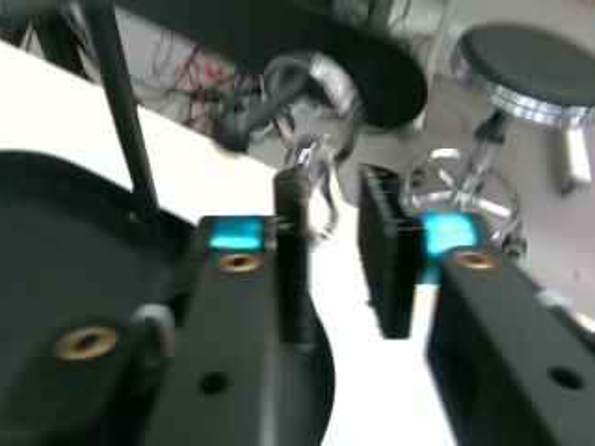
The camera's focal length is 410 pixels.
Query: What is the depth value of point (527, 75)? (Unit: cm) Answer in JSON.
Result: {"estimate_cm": 70.8}
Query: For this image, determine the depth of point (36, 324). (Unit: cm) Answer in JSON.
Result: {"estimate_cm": 22.5}
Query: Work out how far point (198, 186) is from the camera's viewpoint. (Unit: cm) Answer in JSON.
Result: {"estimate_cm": 31.7}
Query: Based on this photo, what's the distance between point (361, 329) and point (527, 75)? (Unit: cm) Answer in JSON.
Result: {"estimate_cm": 67.4}
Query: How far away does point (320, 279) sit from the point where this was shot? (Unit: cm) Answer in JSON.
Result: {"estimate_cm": 27.0}
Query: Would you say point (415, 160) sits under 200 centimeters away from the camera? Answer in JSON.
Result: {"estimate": true}
